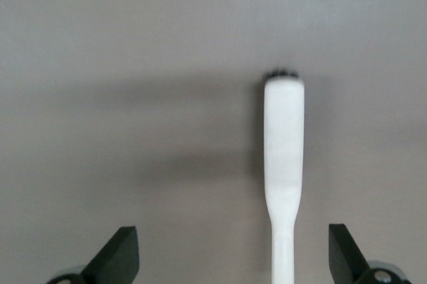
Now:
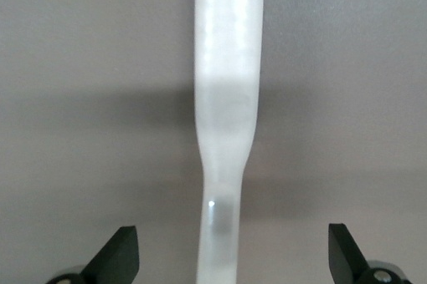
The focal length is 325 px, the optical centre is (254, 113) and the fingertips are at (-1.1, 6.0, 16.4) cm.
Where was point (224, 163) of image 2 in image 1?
[284, 219]
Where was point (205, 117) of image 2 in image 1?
[271, 193]
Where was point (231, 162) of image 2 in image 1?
[288, 218]
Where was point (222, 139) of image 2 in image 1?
[282, 206]
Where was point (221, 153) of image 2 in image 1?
[282, 214]
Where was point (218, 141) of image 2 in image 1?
[280, 207]
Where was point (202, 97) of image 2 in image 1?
[269, 182]
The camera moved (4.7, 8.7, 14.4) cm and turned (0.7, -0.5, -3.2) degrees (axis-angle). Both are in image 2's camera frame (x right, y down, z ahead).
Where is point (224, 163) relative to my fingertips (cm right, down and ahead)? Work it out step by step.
In image 1: (284, 219)
Lens distortion: small
Corrected for the turn = (284, 219) rotated by (-0.7, 0.5, 3.2) degrees = (281, 225)
Parallax in y = 225 - 163 = 62 px
Pixels from centre = 225 - 113 = 112 px
Depth = (focal length · move down - pixels from centre · move ahead) / parallax = (325 · 8.7 - 112 · 14.4) / 62 = (2827.5 - 1612.8) / 62 = 1214.7 / 62 = 19.6 cm
Right of the camera = (x - centre x) · depth / focal length = (224 - 254) · 19.6 / 325 = -1.8 cm
Down from the camera = (y - centre y) · depth / focal length = (163 - 113) · 19.6 / 325 = 3.0 cm
From the fingertips = (right, down, depth) - fingertips = (-1.8, 3.0, 19.6) - (-1.1, 6.0, 16.4) = (-0.7, -3.0, 3.2) cm
Between the fingers? no
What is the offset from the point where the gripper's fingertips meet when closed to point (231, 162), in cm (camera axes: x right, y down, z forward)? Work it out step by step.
In image 1: (288, 218)
Lens distortion: small
Corrected for the turn = (288, 218) rotated by (-0.7, 0.5, 3.2) degrees = (285, 224)
Parallax in y = 224 - 162 = 62 px
Pixels from centre = 224 - 113 = 111 px
Depth = (focal length · move down - pixels from centre · move ahead) / parallax = (325 · 8.7 - 111 · 14.4) / 62 = (2827.5 - 1598.4) / 62 = 1229.1 / 62 = 19.8 cm
Right of the camera = (x - centre x) · depth / focal length = (231 - 254) · 19.8 / 325 = -1.4 cm
Down from the camera = (y - centre y) · depth / focal length = (162 - 113) · 19.8 / 325 = 3.0 cm
From the fingertips = (right, down, depth) - fingertips = (-1.4, 3.0, 19.8) - (-1.1, 6.0, 16.4) = (-0.3, -3.0, 3.4) cm
Between the fingers? no
